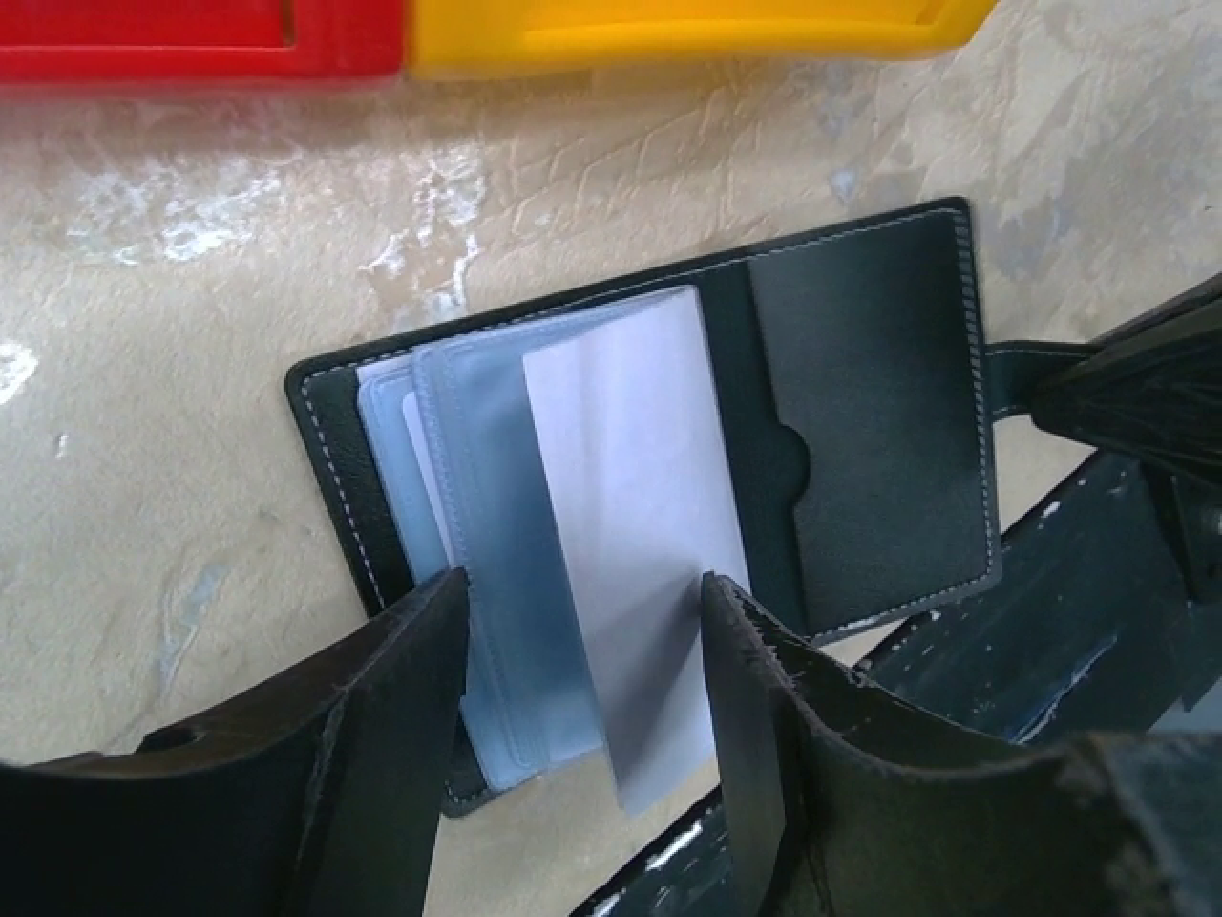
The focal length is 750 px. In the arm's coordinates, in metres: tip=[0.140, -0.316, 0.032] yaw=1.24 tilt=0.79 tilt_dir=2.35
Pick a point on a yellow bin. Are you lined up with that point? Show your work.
Yellow bin: at (461, 37)
Where the gripper would land, going straight down: (582, 587)
Gap right in the image: about -0.026 m
Gap up in the image: about 0.091 m
Image right, in the arm's axes = (cos(yaw), sin(yaw)) = (cos(1.24), sin(1.24)) = (0.325, 0.946)
Image up, in the arm's axes = (-sin(yaw), cos(yaw)) = (-0.946, 0.325)
Move = gap right * image right + gap up * image up = -0.026 * (0.325, 0.946) + 0.091 * (-0.946, 0.325) = (-0.095, 0.005) m
Target = tip + move = (0.140, -0.316) + (-0.095, 0.005) = (0.045, -0.311) m
Distance to move = sqrt((-0.095)^2 + 0.005^2) = 0.095 m
Lined up (within 0.02 m)? 0.095 >= 0.02, so no
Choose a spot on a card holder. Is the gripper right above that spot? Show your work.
Card holder: at (842, 329)
Where the gripper would land, going straight down: (582, 587)
Gap right in the image: about 0.068 m
Gap up in the image: about 0.052 m
Image right, in the arm's axes = (cos(yaw), sin(yaw)) = (cos(1.24), sin(1.24)) = (0.325, 0.946)
Image up, in the arm's axes = (-sin(yaw), cos(yaw)) = (-0.946, 0.325)
Move = gap right * image right + gap up * image up = 0.068 * (0.325, 0.946) + 0.052 * (-0.946, 0.325) = (-0.027, 0.081) m
Target = tip + move = (0.140, -0.316) + (-0.027, 0.081) = (0.113, -0.235) m
Distance to move = sqrt((-0.027)^2 + 0.081^2) = 0.085 m
Lined up (within 0.02 m)? 0.085 >= 0.02, so no
